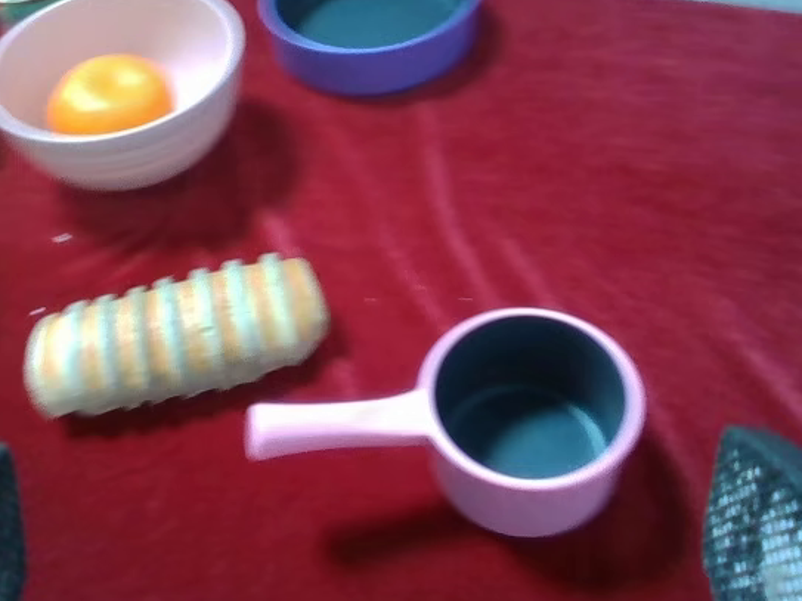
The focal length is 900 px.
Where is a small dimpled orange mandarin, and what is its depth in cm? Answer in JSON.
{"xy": [115, 92], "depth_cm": 51.7}
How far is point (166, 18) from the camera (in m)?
0.572
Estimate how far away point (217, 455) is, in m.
0.422
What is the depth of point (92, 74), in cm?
52.5
